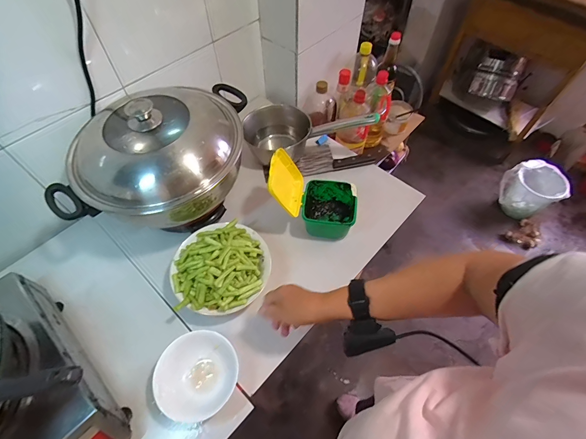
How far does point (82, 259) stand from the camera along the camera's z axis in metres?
0.697

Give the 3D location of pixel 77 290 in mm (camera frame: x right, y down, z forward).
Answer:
(-446, 148, 655)

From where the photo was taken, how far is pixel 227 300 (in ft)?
1.871

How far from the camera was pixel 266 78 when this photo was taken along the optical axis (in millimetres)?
959

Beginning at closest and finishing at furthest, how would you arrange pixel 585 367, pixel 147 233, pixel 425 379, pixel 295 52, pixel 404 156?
pixel 585 367, pixel 425 379, pixel 147 233, pixel 295 52, pixel 404 156

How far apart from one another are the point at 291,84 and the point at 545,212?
1.396 meters

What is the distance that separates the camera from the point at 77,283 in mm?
664

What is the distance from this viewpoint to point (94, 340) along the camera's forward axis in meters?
0.598

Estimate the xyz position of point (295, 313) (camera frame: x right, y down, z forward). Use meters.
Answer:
(0.003, 0.142, 0.479)

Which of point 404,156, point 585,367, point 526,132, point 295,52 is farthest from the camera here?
point 526,132

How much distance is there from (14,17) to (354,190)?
0.648 metres

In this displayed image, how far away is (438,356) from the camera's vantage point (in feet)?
3.890

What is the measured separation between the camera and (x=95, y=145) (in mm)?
573

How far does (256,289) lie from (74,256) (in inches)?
17.17

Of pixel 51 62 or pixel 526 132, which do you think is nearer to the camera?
pixel 51 62

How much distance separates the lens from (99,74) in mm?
625

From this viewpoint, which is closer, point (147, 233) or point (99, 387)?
point (99, 387)

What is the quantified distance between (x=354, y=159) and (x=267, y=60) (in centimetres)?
40.5

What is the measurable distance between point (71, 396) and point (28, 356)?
96 millimetres

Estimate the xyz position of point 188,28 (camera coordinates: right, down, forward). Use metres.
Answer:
(-0.249, -0.455, 0.751)

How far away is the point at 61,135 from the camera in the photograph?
0.638m

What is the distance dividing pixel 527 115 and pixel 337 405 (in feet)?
5.029

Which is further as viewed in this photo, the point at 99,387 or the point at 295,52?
the point at 295,52
